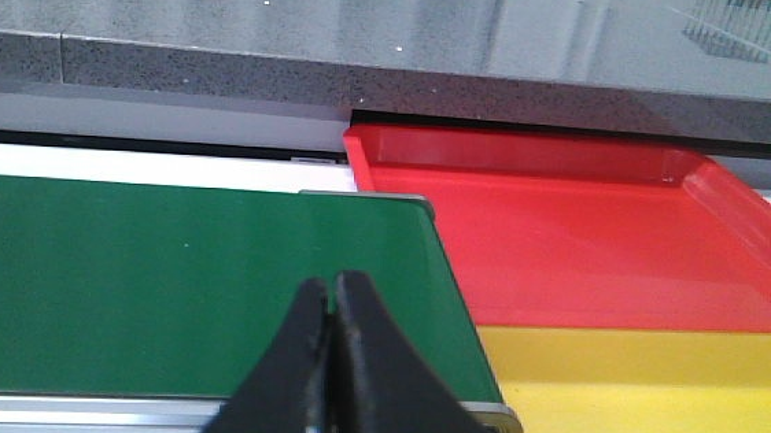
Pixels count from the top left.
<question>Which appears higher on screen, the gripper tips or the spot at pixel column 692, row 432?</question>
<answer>the gripper tips</answer>
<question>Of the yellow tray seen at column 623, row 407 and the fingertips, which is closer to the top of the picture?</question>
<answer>the fingertips</answer>
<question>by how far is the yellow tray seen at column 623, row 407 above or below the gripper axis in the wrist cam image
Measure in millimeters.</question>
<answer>down by 183</answer>
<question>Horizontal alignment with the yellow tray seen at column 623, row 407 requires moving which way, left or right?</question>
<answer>right</answer>
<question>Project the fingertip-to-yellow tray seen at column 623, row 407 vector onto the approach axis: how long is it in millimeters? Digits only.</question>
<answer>188</answer>
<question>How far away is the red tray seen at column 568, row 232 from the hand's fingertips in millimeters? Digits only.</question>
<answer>433</answer>
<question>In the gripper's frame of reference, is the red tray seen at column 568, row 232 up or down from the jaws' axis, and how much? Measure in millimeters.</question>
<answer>down by 170</answer>
